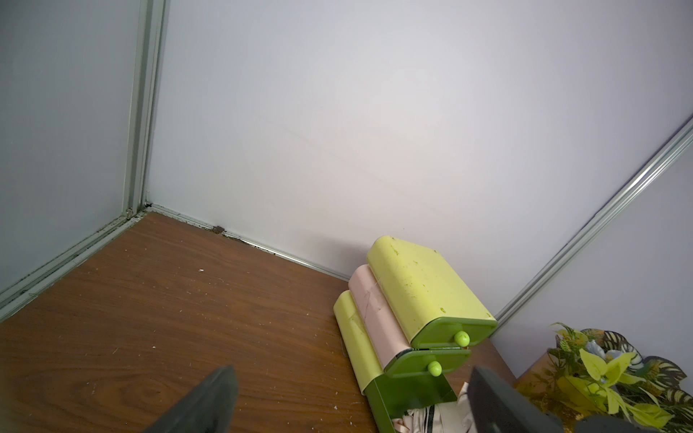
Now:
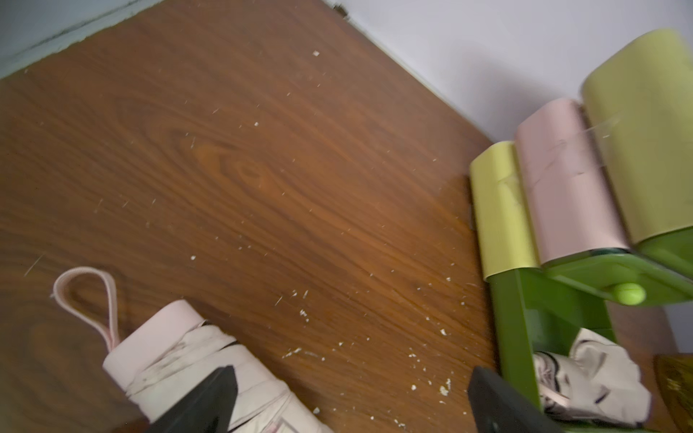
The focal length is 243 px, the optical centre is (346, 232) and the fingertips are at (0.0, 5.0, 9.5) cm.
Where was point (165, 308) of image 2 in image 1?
out of view
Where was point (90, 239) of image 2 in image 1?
out of view
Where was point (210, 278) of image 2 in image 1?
out of view
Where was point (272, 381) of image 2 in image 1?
out of view
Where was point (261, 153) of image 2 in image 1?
[160, 370]
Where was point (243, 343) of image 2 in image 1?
out of view
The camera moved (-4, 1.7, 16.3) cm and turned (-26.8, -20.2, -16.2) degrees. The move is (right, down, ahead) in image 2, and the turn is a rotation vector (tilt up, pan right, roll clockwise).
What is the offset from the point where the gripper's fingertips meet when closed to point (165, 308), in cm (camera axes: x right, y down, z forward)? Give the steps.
Match in image 1: out of view, so can't triangulate
Depth by eye: about 15.3 cm
Right of the camera: about -11.4 cm
Down from the camera: about 4.4 cm
Offset = (right, down, depth) - fingertips = (-11.4, 4.4, 15.3) - (0.0, 5.0, 9.5) = (-11.4, -0.6, 5.8) cm
Between the fingers? no
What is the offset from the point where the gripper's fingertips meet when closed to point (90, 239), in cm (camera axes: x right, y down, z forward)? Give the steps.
Match in image 1: out of view, so can't triangulate
Depth by eye: about 17.6 cm
Right of the camera = (x - centre x) * depth / focal length = (90 - 346) * 17.6 / 243 = -18.5 cm
Down from the camera = (y - centre y) * depth / focal length = (239 - 232) * 17.6 / 243 = 0.5 cm
Offset = (right, down, depth) - fingertips = (-18.5, 0.5, 17.6) - (0.0, 5.0, 9.5) = (-18.5, -4.5, 8.1) cm
Between the fingers? no
